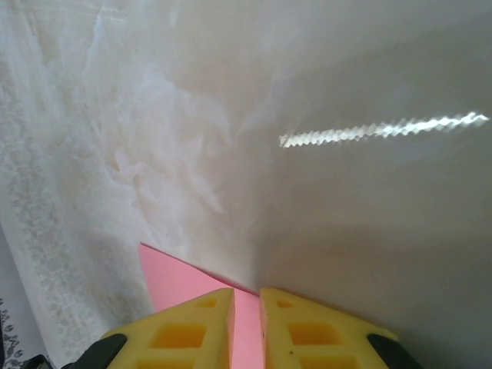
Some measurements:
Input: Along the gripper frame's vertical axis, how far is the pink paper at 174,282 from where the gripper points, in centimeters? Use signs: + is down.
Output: 2.5
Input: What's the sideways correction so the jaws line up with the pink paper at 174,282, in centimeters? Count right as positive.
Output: -3.2
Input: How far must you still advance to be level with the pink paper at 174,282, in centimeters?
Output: 3.5
